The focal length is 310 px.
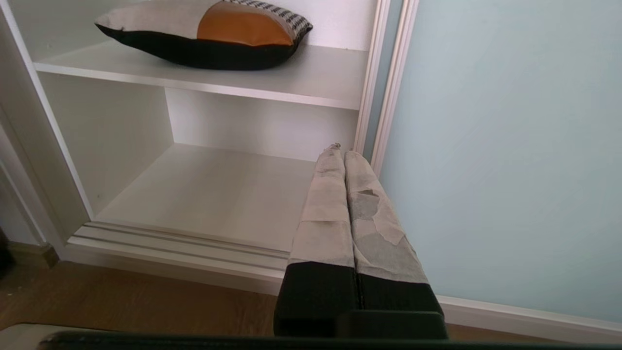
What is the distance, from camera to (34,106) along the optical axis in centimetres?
69.0

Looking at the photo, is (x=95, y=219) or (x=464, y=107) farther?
(x=95, y=219)

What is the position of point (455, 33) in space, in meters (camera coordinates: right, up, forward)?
(0.208, 0.210, 0.461)

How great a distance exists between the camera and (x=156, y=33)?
25.07 inches

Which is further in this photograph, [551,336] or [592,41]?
[551,336]

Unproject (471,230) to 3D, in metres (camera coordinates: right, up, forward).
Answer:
(0.321, -0.111, 0.641)

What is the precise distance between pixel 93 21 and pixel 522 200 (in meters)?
1.058

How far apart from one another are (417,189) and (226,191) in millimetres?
625

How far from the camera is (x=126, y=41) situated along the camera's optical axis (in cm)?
65.8

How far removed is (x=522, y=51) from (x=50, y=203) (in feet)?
3.427

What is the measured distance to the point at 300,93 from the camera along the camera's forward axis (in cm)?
61.4

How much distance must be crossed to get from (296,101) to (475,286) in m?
0.576

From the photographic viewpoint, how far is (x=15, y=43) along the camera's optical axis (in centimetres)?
62.8

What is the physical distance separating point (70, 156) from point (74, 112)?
0.113 meters

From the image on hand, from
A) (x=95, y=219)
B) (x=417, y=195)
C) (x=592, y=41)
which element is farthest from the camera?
(x=95, y=219)

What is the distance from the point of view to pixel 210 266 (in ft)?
2.603

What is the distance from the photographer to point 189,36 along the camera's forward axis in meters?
0.628

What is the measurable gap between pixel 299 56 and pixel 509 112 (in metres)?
0.521

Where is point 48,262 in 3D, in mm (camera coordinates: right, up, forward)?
(-715, -231, 832)

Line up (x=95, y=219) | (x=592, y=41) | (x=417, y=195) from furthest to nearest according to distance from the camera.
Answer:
(x=95, y=219)
(x=417, y=195)
(x=592, y=41)

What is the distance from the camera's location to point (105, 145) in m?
0.889

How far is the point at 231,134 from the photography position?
1158 mm

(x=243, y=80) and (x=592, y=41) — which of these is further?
(x=243, y=80)
